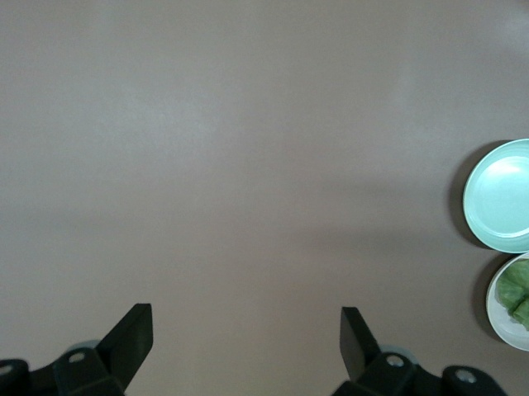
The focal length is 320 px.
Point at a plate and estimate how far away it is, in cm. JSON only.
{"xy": [497, 189], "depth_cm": 55.7}
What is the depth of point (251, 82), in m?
0.543
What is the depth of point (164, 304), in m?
0.603
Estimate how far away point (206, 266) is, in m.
0.592
